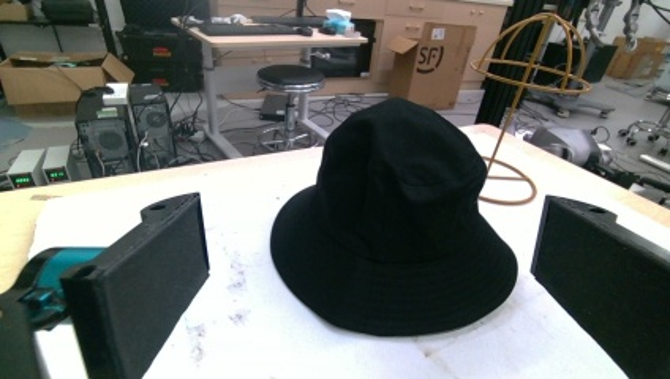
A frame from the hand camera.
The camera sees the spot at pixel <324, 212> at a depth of 34.4cm.
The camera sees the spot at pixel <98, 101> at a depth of 142.3cm.
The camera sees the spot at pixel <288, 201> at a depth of 45.4cm.
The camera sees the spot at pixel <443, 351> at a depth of 30.5cm.
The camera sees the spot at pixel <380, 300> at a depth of 31.9cm.
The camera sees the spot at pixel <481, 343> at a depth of 31.6cm.
